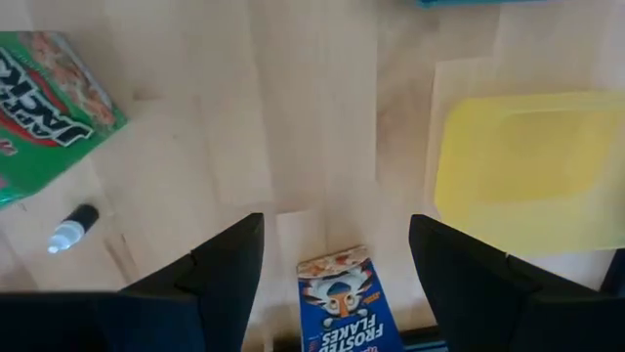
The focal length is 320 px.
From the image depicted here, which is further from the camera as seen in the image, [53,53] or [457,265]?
[53,53]

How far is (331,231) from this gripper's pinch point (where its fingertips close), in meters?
0.206

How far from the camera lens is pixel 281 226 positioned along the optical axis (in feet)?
0.993

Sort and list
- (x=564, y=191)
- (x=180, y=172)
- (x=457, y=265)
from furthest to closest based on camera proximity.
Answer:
(x=564, y=191), (x=180, y=172), (x=457, y=265)

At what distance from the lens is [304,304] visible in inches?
10.94

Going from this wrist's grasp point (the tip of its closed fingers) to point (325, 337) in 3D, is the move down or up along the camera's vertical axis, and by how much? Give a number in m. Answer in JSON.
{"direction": "down", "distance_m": 0.108}

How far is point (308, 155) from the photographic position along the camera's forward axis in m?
0.274

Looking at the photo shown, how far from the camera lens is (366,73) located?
0.818 feet

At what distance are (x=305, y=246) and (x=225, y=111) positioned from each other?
0.151 meters

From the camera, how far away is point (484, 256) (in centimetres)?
7.4

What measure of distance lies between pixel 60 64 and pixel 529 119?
365 millimetres

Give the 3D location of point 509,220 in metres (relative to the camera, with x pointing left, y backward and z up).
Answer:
(-0.202, -0.322, -0.047)

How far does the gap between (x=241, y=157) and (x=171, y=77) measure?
8.1 cm

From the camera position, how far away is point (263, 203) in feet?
0.950

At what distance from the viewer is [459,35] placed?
0.802ft

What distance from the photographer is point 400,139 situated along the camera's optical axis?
0.909 feet

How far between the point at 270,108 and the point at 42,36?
15.1cm

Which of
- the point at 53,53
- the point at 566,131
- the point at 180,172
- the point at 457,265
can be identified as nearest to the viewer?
the point at 457,265

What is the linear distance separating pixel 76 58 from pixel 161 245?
0.169m

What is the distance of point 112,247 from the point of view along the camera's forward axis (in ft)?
0.961

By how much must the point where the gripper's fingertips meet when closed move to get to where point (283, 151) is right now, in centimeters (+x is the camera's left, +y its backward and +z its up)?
(3.4, -16.1, 3.9)

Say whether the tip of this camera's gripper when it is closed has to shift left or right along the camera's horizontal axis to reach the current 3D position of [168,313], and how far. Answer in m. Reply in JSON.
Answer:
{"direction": "left", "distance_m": 0.032}

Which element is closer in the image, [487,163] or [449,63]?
[449,63]

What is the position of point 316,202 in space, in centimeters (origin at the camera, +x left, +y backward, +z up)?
(-0.5, -29.6, -2.6)

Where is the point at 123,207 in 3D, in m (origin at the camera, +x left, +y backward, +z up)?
(0.164, -0.276, -0.029)

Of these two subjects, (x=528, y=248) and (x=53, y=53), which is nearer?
(x=53, y=53)

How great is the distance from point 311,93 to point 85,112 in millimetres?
155
